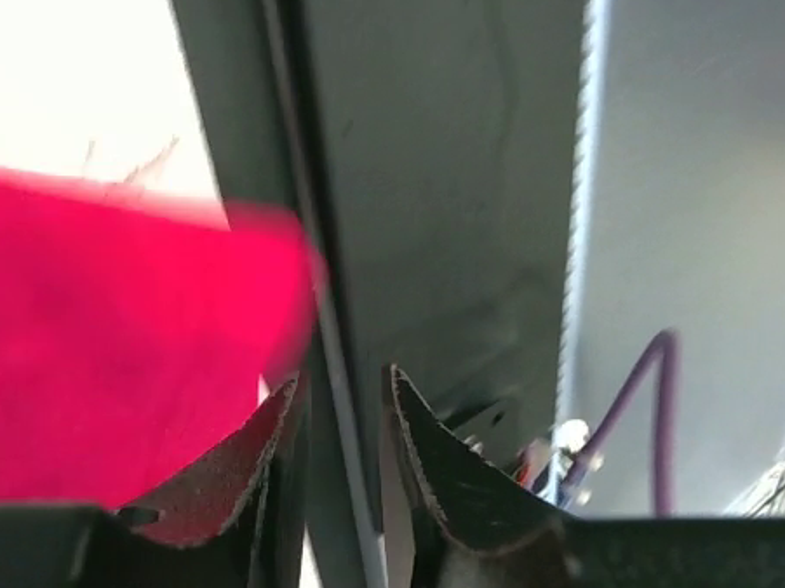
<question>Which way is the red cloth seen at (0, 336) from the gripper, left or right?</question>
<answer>That's left.</answer>
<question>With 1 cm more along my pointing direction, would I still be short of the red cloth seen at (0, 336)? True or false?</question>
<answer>True</answer>
